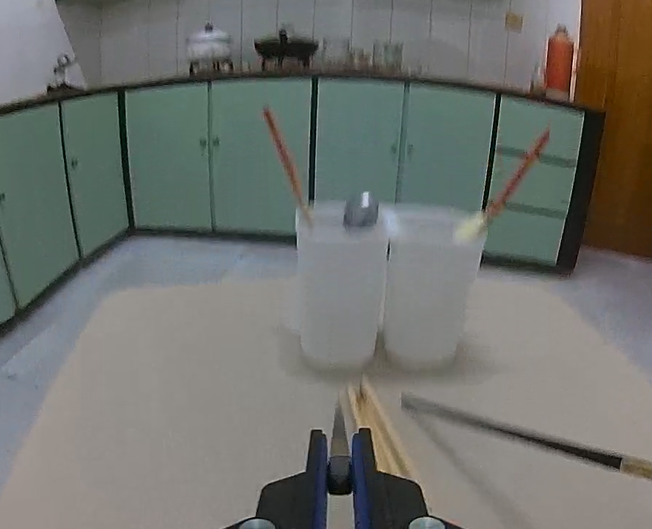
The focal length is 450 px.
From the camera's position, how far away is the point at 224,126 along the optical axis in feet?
6.11

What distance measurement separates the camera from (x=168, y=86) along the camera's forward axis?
1.83 metres

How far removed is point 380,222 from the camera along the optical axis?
0.38m

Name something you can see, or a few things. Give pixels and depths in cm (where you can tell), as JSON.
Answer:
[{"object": "black chopstick", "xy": [339, 434]}, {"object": "red chopstick", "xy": [286, 164], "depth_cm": 38.1}]

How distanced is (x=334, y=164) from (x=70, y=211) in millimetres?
1119

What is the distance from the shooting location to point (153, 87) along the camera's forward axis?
1838mm

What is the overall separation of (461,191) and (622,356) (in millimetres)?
1453

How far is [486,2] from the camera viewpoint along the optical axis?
6.164 feet

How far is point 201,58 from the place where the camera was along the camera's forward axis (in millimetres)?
1943

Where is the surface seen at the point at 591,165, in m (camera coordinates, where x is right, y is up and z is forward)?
(1.088, 0.447, 1.607)

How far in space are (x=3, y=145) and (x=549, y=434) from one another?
165.0 cm

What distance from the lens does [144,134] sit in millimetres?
1937

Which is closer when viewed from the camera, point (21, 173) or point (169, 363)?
point (169, 363)

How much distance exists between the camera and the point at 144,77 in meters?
2.34

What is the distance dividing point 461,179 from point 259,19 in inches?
53.61

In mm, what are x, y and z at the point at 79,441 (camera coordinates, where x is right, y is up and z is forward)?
(-185, -125, 279)

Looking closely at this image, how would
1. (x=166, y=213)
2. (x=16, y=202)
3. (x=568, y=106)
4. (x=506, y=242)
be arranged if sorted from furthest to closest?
(x=166, y=213) → (x=506, y=242) → (x=568, y=106) → (x=16, y=202)

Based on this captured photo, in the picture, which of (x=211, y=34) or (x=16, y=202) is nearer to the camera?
(x=16, y=202)
